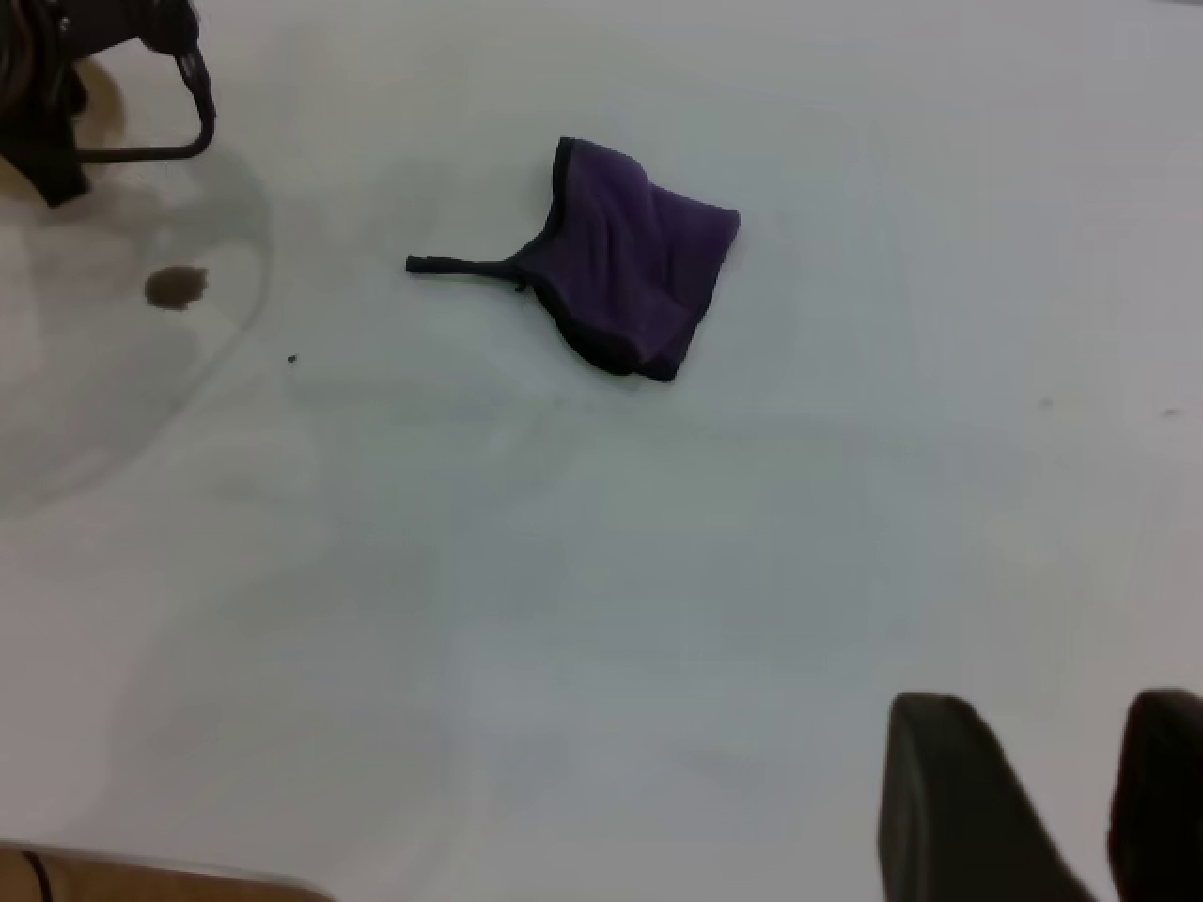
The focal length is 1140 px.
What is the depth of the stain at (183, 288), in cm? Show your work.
True size ≈ 3.3 cm
Edge pixels: (143, 288), (205, 288)
Apparent size = 205 - 143 = 62 px
Depth = focal length * true size / apparent size = 1140 * 3.3 / 62 = 60.7 cm
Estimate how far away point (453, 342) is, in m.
0.595
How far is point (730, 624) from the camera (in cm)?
51.0
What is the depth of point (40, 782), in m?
0.477
